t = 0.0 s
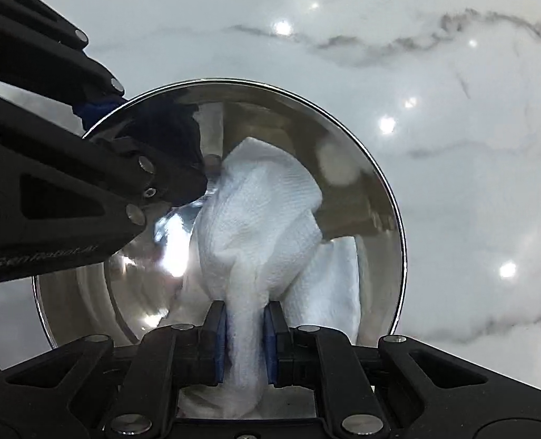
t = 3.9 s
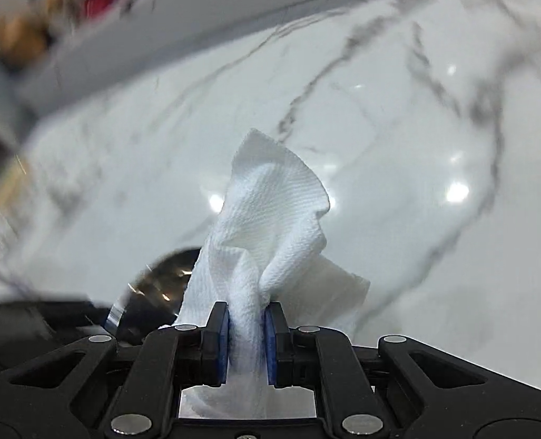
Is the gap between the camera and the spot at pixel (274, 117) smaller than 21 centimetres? No
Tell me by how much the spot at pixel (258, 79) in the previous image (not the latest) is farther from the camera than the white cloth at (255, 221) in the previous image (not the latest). ~7.7 centimetres
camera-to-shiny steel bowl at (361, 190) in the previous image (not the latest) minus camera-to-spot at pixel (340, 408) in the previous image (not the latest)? ~8.4 centimetres
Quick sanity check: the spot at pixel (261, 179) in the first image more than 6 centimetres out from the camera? Yes
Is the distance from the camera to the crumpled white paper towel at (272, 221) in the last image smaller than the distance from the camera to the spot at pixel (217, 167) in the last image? Yes
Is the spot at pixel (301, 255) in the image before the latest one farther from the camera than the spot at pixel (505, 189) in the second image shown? No
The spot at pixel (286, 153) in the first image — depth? ~15.3 centimetres
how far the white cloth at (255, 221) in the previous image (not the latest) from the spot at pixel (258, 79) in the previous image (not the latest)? ~11.4 centimetres
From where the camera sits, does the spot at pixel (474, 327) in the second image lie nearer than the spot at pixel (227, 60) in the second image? Yes
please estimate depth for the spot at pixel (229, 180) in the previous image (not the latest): ~15.2 centimetres
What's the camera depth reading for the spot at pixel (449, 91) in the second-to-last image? ~24.3 centimetres
